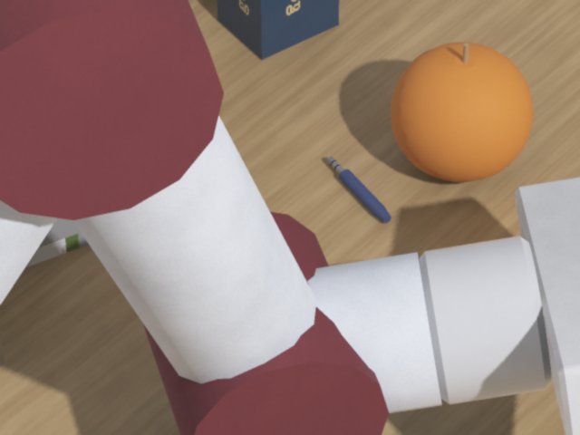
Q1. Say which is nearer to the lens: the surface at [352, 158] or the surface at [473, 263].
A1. surface at [473, 263]

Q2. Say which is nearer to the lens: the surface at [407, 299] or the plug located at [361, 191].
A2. surface at [407, 299]

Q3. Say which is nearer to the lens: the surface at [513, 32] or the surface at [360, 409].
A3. surface at [360, 409]

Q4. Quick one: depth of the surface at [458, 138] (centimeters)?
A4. 102.7

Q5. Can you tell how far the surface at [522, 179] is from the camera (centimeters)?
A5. 107.0

